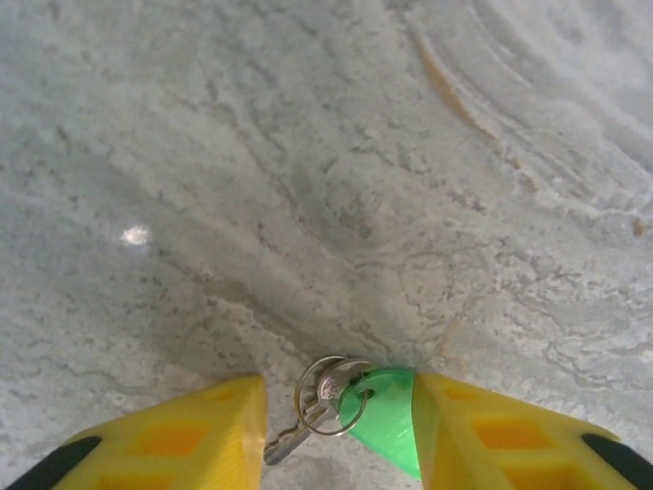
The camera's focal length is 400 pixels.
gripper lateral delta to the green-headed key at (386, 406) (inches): right by 0.5
